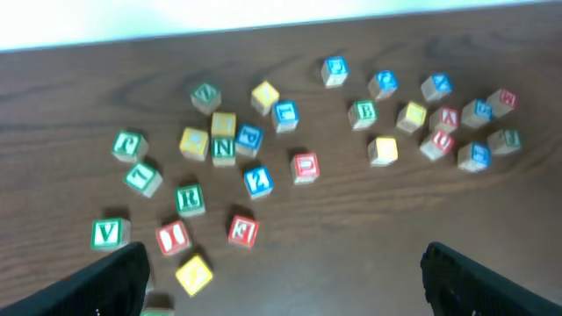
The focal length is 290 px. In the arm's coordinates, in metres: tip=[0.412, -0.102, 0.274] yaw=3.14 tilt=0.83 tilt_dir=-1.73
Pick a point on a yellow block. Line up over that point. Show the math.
Yellow block: at (194, 275)
Spot straight below the gripper: (242, 264)
Gap right in the picture ≈ -0.053 m
Gap up in the picture ≈ -0.012 m
Picture right, in the arm's axes = (cos(yaw), sin(yaw)) = (cos(3.14), sin(3.14)) = (-1.000, 0.002)
Picture up, in the arm's axes = (-sin(yaw), cos(yaw)) = (-0.002, -1.000)
Move = gap right * picture right + gap up * picture up = -0.053 * (-1.000, 0.002) + (-0.012) * (-0.002, -1.000) = (0.053, 0.012) m
Target = tip + move = (0.412, -0.102) + (0.053, 0.012) = (0.465, -0.090) m
Distance to move = sqrt(0.053^2 + 0.012^2) = 0.054 m
Lined up to begin with (within 0.02 m)? 0.054 >= 0.02, so no
